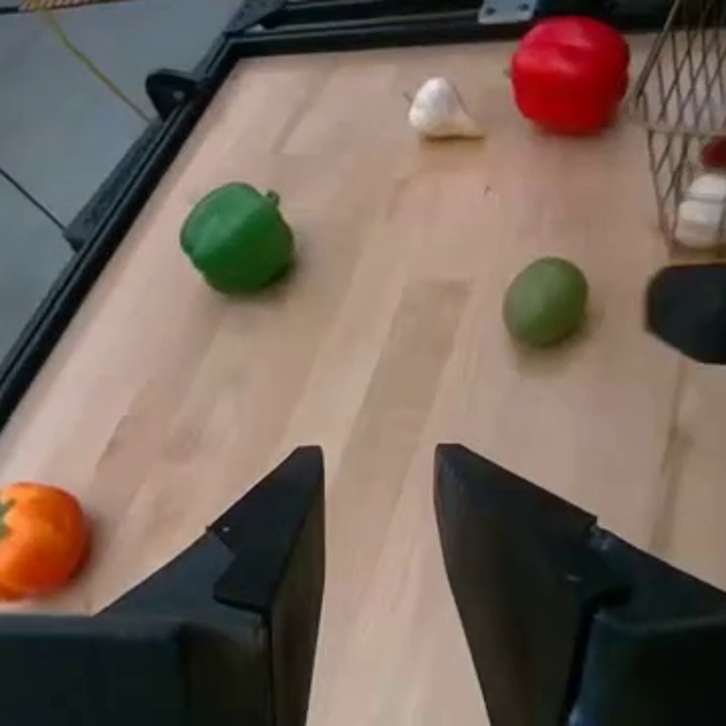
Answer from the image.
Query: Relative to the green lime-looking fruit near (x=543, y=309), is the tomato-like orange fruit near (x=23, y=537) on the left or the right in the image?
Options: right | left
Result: left
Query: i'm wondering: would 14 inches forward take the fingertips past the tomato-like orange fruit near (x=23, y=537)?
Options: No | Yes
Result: Yes
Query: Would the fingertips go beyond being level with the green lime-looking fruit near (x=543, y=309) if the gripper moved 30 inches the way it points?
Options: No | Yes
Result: Yes
